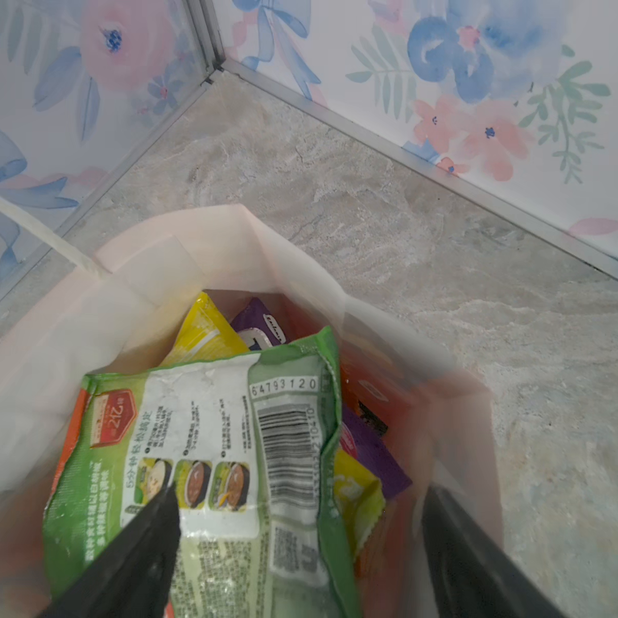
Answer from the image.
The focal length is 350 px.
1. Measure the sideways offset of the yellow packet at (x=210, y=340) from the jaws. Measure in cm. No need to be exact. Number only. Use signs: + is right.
-5
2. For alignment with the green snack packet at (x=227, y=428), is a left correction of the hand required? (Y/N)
Y
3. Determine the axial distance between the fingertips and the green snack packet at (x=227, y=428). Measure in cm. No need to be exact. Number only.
5
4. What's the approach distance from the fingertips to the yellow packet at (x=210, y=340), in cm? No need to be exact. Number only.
9
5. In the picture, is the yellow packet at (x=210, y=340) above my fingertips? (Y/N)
Y
